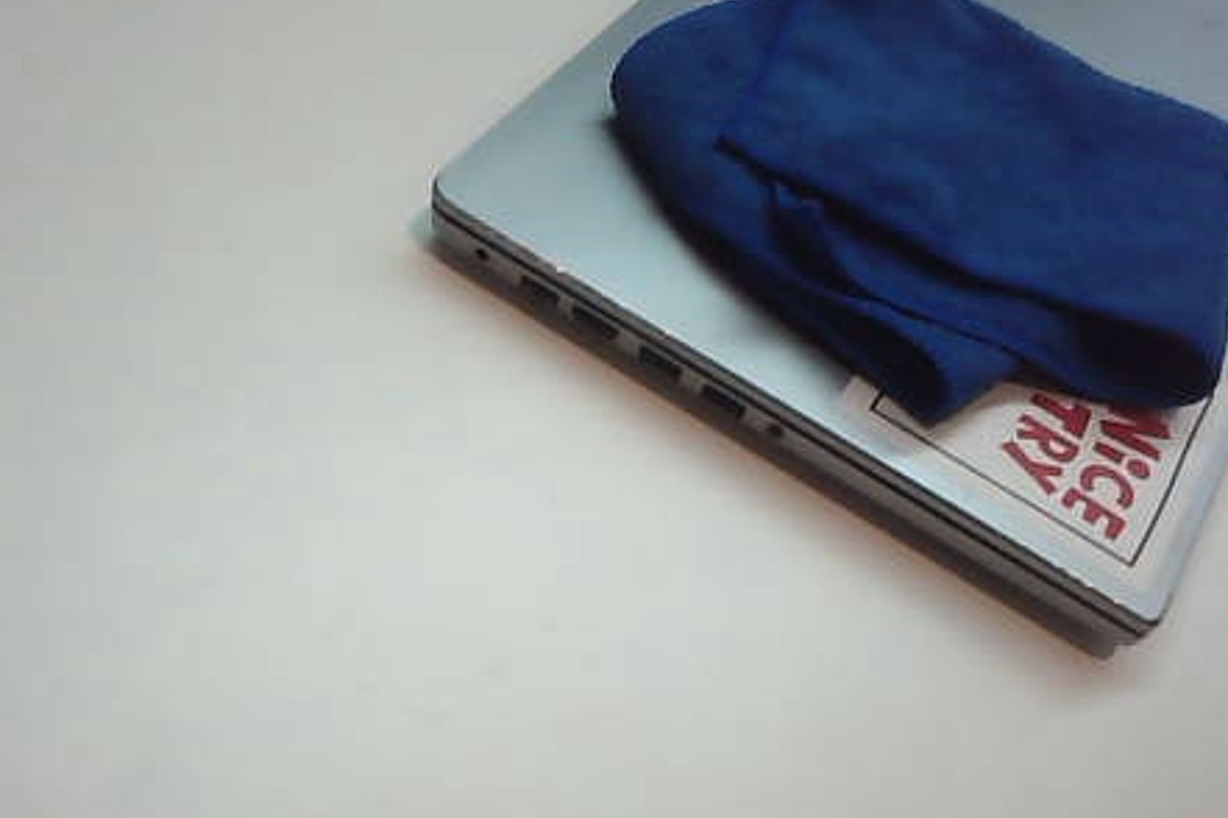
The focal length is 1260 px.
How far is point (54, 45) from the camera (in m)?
0.41
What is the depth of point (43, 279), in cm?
35.6
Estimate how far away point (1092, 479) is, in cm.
34.3
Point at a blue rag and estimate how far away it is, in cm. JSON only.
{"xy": [959, 204], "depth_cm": 37.3}
